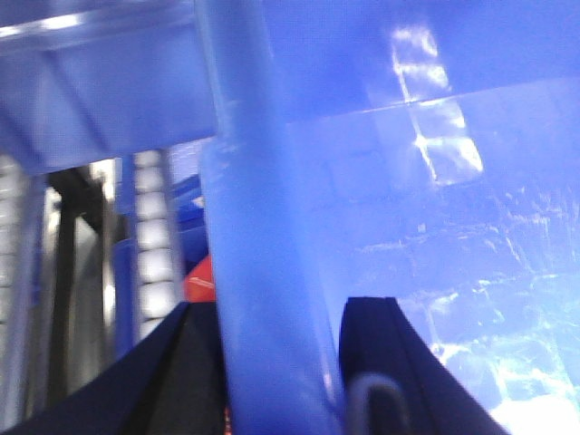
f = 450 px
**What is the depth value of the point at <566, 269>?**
around 26.8 cm

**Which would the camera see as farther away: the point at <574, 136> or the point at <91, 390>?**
the point at <574, 136>

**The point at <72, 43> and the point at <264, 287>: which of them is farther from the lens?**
the point at <72, 43>

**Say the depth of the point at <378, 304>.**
around 9.9 cm

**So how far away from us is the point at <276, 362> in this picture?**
around 8.9 cm

